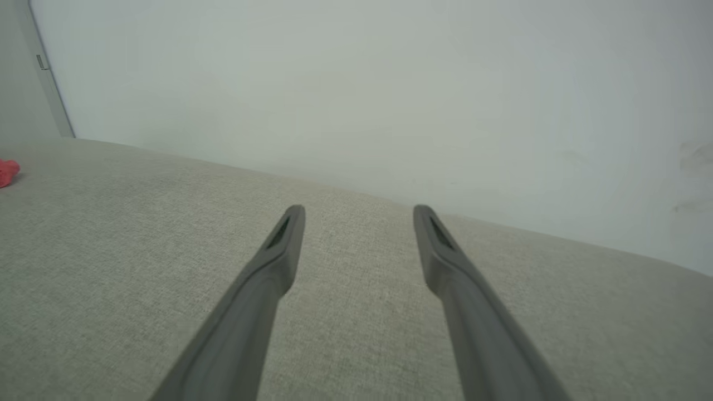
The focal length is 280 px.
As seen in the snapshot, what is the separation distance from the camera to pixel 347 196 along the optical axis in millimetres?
350

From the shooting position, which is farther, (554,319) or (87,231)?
(87,231)

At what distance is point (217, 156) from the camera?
623mm

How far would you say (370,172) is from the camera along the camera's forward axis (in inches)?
20.98

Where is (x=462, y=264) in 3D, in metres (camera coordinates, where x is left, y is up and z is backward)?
(-0.030, -0.019, -0.076)

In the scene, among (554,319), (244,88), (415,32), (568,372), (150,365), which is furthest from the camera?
(244,88)

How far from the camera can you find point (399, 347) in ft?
0.539

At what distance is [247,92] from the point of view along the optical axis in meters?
0.537

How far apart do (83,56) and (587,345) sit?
102.9 cm

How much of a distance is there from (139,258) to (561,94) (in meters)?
0.549

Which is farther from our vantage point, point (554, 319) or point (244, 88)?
point (244, 88)

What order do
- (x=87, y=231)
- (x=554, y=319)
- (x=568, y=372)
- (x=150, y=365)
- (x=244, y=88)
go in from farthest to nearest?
1. (x=244, y=88)
2. (x=87, y=231)
3. (x=554, y=319)
4. (x=568, y=372)
5. (x=150, y=365)

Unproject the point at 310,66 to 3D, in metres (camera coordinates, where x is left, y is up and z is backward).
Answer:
(0.080, 0.234, -0.480)

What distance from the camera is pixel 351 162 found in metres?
0.535

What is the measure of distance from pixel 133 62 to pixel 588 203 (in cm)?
95.1

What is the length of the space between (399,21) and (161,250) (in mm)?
435

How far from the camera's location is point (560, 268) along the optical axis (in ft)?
0.849

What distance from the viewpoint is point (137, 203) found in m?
0.274

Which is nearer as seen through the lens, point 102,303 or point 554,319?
point 102,303

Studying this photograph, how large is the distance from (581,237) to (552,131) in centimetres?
20.5

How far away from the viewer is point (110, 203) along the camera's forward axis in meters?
0.268

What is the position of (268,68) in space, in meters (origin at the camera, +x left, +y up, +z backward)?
(0.162, 0.243, -0.503)

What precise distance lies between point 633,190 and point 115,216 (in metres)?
0.697
